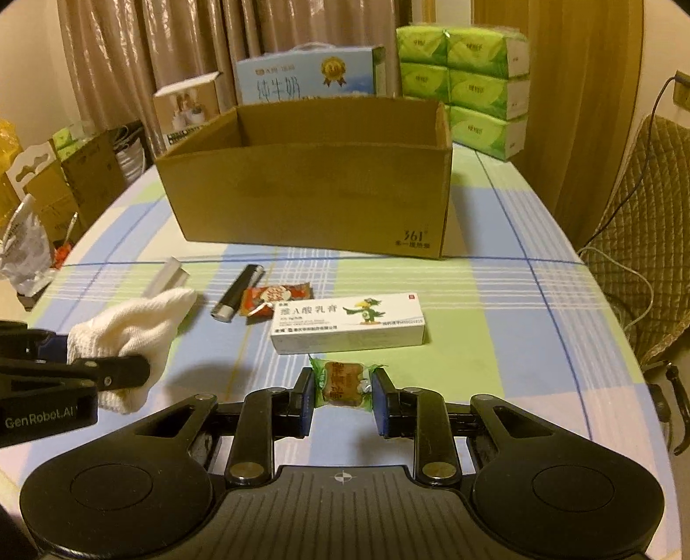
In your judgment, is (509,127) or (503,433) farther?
(509,127)

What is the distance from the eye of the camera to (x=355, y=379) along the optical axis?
0.132 m

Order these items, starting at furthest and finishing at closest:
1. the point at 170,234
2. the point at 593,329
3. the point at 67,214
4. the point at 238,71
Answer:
1. the point at 67,214
2. the point at 238,71
3. the point at 170,234
4. the point at 593,329

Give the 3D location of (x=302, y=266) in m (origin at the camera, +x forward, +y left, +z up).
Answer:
(0.365, 0.048, 0.015)

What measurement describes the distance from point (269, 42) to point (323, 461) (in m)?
1.571

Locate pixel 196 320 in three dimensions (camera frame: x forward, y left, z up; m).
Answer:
(0.313, 0.153, -0.040)

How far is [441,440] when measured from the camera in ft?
0.220

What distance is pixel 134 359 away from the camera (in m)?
0.157

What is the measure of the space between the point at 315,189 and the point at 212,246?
0.173 meters

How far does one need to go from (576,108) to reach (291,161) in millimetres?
752

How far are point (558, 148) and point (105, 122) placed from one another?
7.111 ft

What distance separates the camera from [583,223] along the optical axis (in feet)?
2.646

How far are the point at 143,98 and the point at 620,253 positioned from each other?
2.018 meters

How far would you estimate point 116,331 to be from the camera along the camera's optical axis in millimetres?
153

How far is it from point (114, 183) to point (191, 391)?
1.386 m

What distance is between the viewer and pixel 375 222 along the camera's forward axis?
0.338 meters

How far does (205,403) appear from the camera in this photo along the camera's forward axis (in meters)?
0.083

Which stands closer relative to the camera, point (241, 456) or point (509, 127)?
point (241, 456)

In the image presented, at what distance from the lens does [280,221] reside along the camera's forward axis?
364 mm

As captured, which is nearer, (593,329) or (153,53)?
(593,329)

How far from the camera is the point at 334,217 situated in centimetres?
34.4

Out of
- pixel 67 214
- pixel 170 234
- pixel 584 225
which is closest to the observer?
pixel 170 234

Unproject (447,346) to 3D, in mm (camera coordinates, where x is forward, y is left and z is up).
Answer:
(271, -89, -57)
